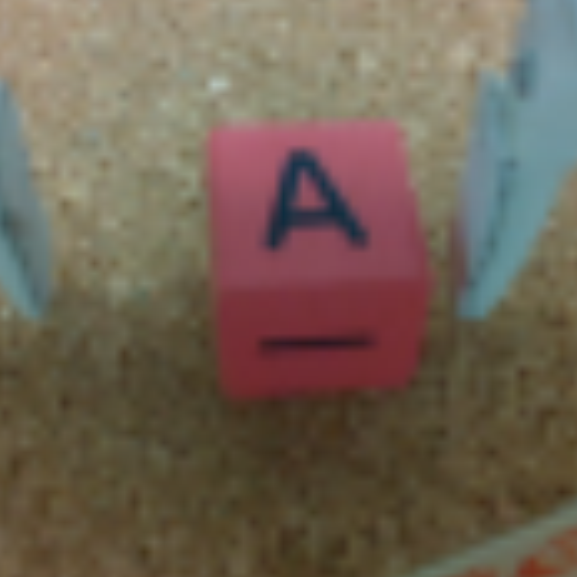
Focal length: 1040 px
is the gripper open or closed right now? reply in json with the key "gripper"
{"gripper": "open"}
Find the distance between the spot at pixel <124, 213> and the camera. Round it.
20 cm.
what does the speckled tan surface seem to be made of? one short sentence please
it looks like cork or a similar speckled board.
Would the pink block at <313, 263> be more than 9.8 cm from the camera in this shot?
Yes.
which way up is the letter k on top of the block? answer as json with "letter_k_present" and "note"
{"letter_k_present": false, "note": "the letter on top of the block is an a, not a k, and it looks upright"}
